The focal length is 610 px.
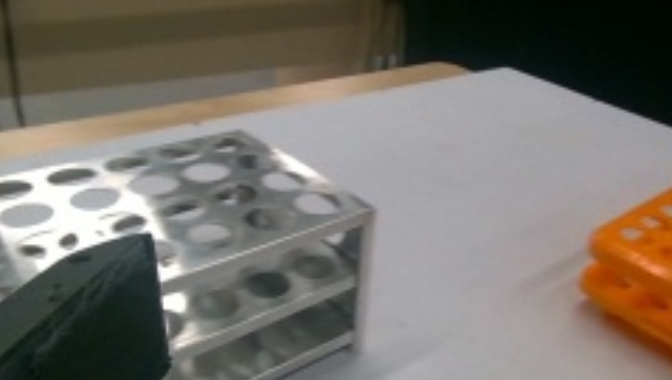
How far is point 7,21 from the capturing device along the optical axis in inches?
58.98

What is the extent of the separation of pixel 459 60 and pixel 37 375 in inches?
64.10

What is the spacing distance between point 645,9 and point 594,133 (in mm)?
820

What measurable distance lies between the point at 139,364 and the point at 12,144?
0.489 metres

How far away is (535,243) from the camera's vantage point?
37.3 cm

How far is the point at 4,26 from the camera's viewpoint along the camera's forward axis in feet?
4.910

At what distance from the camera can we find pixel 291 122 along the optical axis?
53.5 cm

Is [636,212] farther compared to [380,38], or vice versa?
[380,38]

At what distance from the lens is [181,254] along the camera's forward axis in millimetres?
212

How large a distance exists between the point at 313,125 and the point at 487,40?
1.173 metres

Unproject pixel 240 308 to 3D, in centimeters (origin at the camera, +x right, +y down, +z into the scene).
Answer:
(-3.5, 4.4, 23.0)

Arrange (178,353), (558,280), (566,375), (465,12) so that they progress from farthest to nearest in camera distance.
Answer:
(465,12), (558,280), (566,375), (178,353)

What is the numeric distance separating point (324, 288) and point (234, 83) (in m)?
1.891

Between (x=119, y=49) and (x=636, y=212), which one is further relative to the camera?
(x=119, y=49)

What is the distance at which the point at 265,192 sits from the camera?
0.255 metres

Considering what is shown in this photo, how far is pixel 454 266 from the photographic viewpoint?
34.7 centimetres

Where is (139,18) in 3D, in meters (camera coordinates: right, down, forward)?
(-0.500, -0.436, 1.668)

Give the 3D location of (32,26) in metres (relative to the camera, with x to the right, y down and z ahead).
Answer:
(-0.703, -0.376, 1.536)

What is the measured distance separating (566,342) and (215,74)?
168.3 centimetres

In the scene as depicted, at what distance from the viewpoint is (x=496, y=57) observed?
5.241 ft

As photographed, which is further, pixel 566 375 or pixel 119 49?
pixel 119 49

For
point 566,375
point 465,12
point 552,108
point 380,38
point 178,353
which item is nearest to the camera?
point 178,353

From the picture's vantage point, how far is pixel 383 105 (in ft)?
1.937
